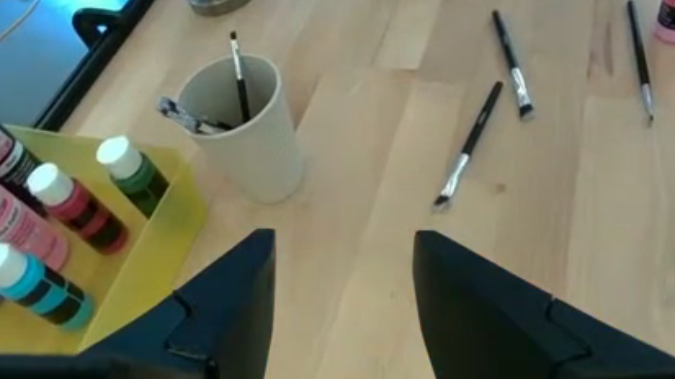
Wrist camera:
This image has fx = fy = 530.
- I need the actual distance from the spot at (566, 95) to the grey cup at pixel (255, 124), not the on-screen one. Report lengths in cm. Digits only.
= 25.9
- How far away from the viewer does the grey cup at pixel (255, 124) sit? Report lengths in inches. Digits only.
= 14.1
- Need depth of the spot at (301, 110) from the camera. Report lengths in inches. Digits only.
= 19.8
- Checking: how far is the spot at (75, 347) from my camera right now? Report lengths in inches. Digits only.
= 16.2
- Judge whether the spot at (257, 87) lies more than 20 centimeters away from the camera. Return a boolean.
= true
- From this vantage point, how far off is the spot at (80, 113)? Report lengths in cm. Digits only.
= 57.9
